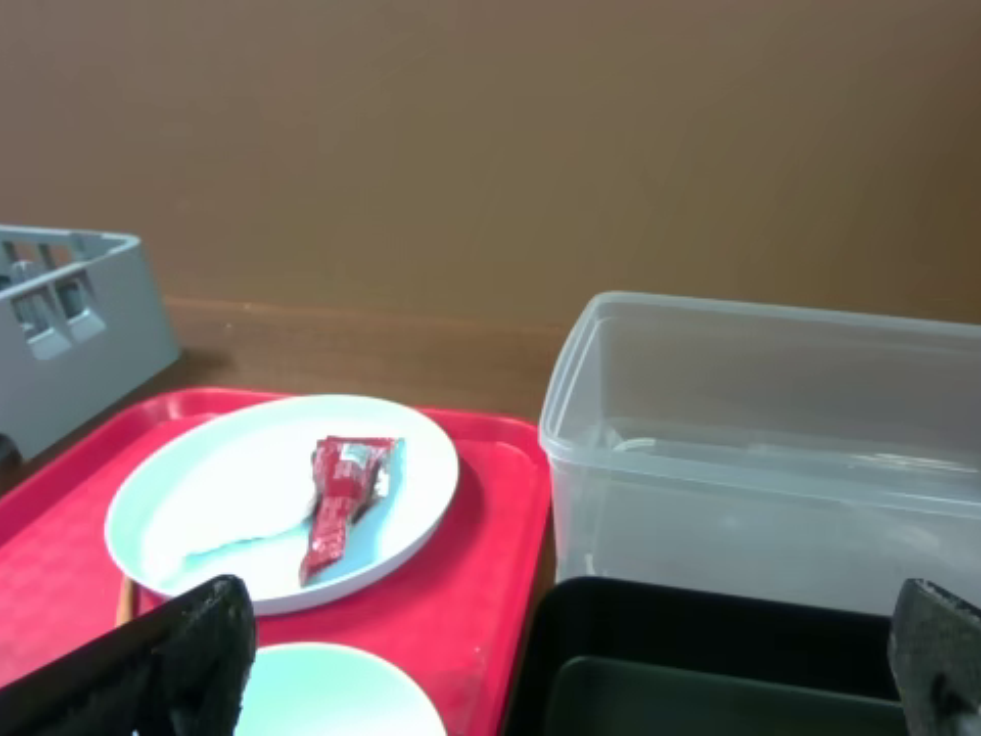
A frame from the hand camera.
For the red wrapper located at (348, 461) and the black tray located at (689, 647), the object closer to the fingertips of the gripper is the black tray.
Toward the red tray located at (21, 575), the red wrapper located at (348, 461) must move in the image in this vertical direction: down.
To avoid the red tray located at (21, 575), the gripper should sidestep right.
